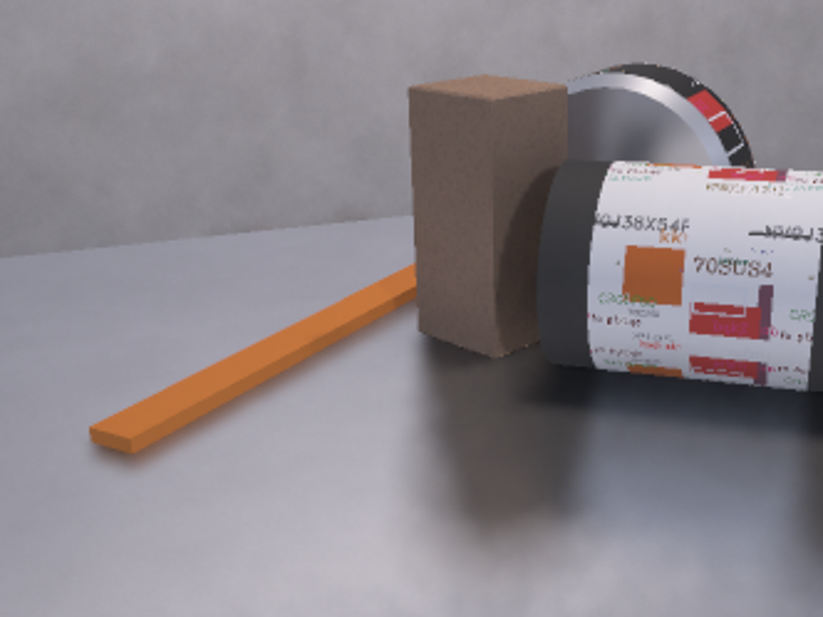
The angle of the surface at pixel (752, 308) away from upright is 2°.
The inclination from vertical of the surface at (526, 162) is 0°.
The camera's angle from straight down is 70°.
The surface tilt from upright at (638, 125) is 0°.
